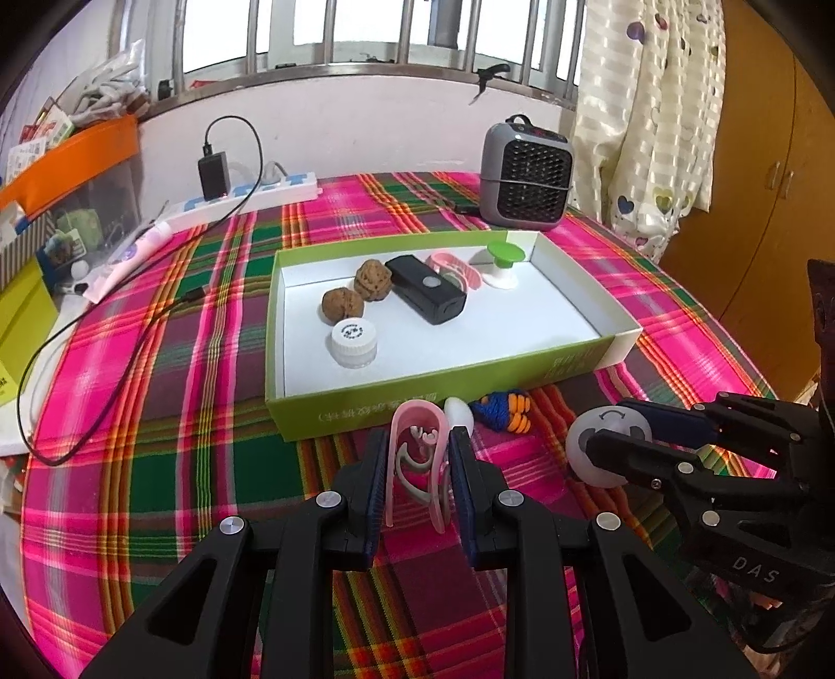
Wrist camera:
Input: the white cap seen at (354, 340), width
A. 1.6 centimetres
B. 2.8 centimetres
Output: B
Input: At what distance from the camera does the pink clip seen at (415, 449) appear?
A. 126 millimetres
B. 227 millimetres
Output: A
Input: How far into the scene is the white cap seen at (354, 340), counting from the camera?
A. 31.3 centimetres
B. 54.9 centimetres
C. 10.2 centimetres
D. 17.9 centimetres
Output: D
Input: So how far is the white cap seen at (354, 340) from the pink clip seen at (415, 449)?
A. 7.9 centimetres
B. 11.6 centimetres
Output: A
